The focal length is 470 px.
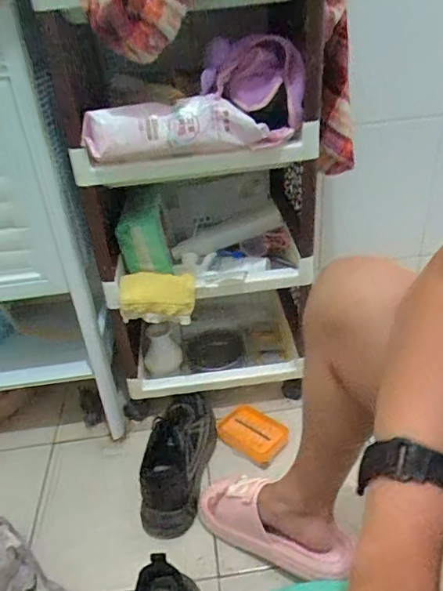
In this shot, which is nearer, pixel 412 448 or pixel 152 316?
pixel 412 448

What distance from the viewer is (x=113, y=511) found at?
807mm

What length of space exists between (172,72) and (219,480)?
62.4 cm

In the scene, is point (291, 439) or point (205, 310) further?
point (205, 310)

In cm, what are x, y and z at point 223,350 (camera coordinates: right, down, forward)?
(0.4, 11.8, 100.6)

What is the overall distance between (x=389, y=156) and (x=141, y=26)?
528mm

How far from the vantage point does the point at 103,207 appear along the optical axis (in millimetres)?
713

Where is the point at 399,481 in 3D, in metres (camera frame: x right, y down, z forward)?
(0.106, 0.111, 0.280)

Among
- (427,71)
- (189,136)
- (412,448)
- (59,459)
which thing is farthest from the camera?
(59,459)

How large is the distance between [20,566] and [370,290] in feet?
2.04

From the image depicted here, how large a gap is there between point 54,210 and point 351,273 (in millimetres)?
446

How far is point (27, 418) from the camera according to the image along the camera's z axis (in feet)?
3.17

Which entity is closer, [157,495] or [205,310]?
[157,495]

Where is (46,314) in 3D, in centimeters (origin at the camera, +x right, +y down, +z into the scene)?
(-32.2, 3.5, 86.9)

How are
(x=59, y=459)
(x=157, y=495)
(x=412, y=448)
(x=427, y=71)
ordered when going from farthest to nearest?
(x=59, y=459)
(x=427, y=71)
(x=157, y=495)
(x=412, y=448)

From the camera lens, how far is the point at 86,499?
0.82 m

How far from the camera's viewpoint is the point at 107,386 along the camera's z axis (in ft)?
3.00

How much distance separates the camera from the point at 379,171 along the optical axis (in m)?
0.83

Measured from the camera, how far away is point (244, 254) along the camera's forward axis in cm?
83.4

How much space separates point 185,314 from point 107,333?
7.25 inches

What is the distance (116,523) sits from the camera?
79.3 cm

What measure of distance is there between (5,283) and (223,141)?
38.0 cm

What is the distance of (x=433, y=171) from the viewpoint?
35.29 inches
